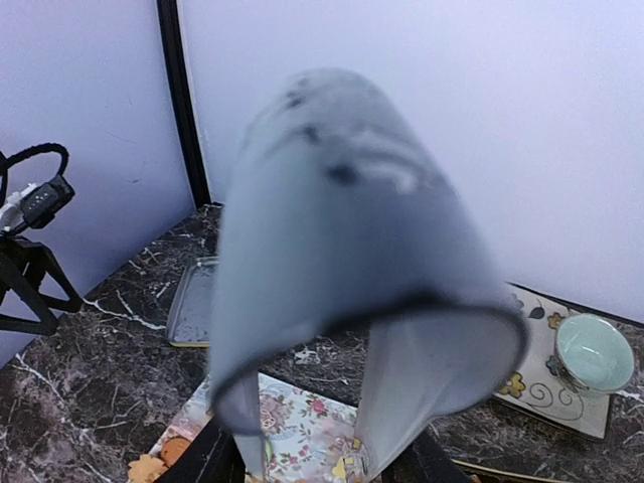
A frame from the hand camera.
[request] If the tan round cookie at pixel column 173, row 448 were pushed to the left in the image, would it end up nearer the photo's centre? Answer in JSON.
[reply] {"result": "no"}
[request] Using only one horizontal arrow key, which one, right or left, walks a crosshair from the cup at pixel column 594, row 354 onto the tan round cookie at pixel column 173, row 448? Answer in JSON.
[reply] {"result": "left"}
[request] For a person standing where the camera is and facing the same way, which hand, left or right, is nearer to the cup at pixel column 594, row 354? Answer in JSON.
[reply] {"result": "right"}
